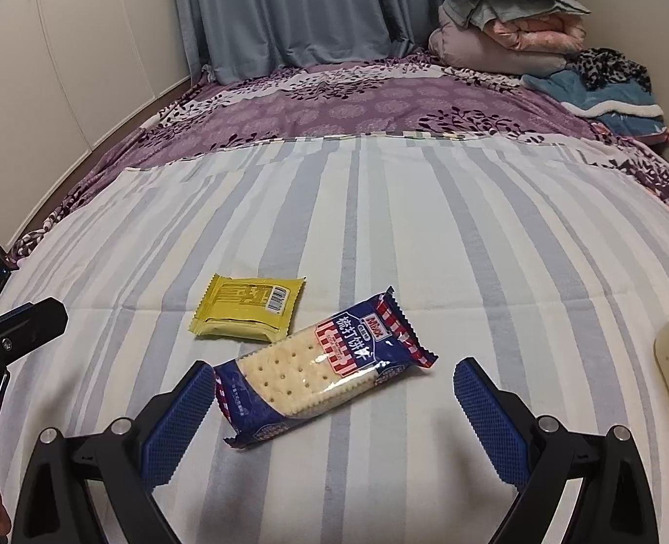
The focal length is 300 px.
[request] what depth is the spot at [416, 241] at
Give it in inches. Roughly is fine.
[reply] Relative to the camera, the spot at [416, 241] sits at a depth of 9 in.
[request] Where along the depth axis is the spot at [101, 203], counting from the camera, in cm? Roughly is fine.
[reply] The camera is separated from the spot at [101, 203] by 53 cm.
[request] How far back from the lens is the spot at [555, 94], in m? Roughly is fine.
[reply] From the viewpoint of this photo, the spot at [555, 94] is 0.70 m away.
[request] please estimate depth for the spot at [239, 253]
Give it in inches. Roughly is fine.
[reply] The spot at [239, 253] sits 10 in from the camera.
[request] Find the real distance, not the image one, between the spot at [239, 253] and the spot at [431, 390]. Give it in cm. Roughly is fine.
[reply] In the real scene, the spot at [239, 253] and the spot at [431, 390] are separated by 19 cm, point to point.
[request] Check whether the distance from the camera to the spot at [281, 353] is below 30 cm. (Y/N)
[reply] Y
